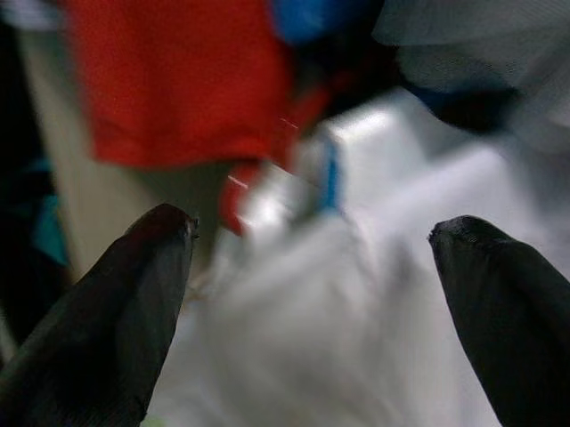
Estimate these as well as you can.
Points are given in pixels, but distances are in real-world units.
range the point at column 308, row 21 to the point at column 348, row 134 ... 46 millimetres
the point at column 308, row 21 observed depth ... 130 millimetres
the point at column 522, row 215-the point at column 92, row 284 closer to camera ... the point at column 92, row 284
